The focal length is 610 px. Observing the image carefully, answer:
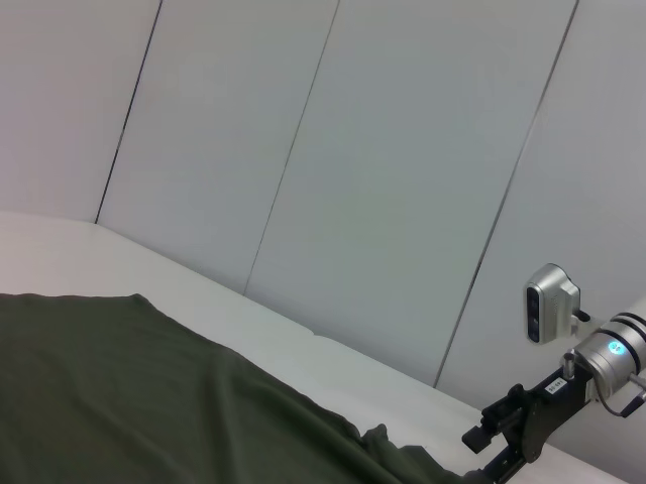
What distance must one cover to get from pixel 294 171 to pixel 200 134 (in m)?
0.210

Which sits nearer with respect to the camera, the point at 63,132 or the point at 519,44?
the point at 519,44

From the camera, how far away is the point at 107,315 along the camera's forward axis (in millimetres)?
722

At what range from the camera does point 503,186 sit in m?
0.900

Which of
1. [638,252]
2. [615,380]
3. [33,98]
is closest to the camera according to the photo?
[615,380]

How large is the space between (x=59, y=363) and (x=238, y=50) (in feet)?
2.359

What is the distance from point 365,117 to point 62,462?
729 millimetres

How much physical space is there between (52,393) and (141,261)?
0.572 meters

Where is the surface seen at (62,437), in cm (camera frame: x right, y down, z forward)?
(-18.0, 13.6, 44.1)

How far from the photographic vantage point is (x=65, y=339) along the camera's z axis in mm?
615

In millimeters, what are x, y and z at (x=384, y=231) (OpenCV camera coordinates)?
(108, -23, 978)

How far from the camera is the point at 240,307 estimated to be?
998 millimetres

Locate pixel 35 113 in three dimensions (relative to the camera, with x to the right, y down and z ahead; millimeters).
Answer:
(-476, -226, 1055)

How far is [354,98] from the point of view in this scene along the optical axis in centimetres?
100.8

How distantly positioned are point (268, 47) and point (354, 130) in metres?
0.227

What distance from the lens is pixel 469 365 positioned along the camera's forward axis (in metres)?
0.912

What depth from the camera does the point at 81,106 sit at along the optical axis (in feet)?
3.662

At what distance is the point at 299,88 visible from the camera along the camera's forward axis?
3.459 feet

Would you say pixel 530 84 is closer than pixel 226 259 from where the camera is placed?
Yes

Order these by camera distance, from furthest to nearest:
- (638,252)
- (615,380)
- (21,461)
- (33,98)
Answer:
(33,98) > (638,252) > (615,380) > (21,461)

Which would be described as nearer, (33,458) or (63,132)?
(33,458)

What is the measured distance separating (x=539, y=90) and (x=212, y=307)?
57.2 centimetres

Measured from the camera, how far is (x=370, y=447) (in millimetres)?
566
